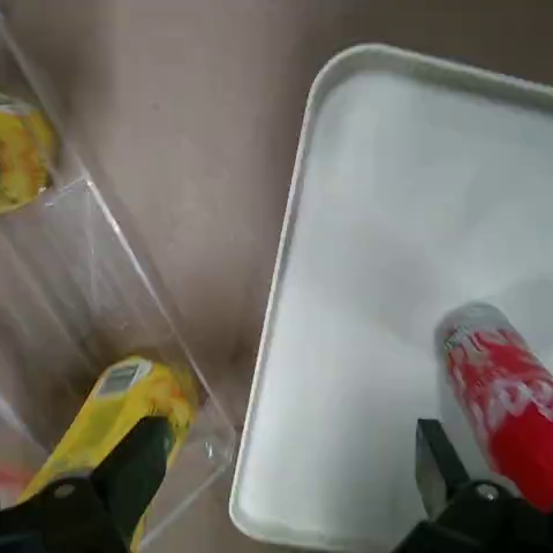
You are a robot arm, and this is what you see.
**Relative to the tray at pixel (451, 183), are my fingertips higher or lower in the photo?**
Lower.

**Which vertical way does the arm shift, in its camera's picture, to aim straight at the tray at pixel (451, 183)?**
up

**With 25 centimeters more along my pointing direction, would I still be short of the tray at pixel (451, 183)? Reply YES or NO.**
NO.

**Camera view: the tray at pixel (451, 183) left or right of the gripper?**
right

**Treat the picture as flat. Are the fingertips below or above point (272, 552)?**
Above.

